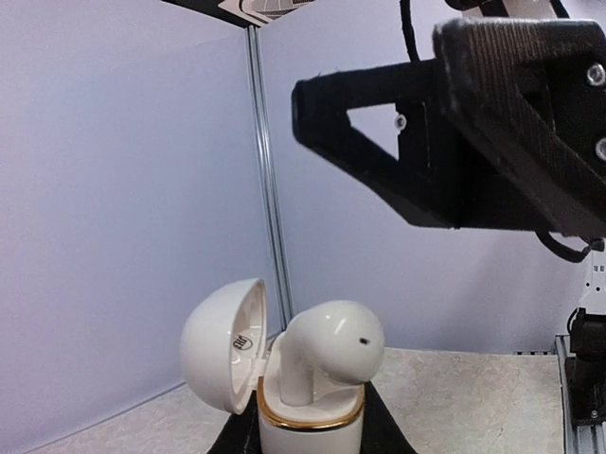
* **more distant: the spot at <328, 181> or the spot at <495, 237>:** the spot at <328, 181>
* **more distant: the spot at <300, 116> or the spot at <140, 179>:** the spot at <140, 179>
* **more distant: the spot at <213, 196> or the spot at <107, 367>:** the spot at <213, 196>
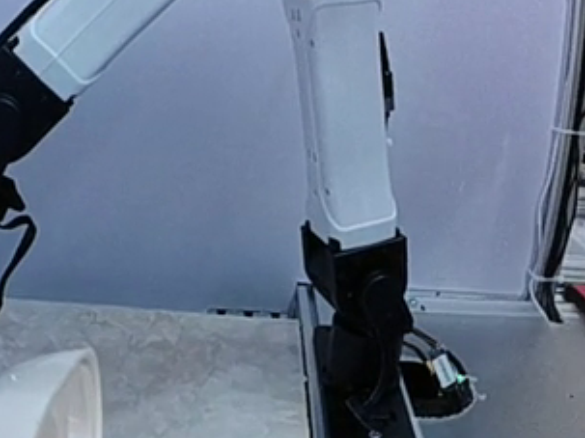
* **more distant: the spot at <369, 103> or the spot at <101, 365>:** the spot at <101, 365>
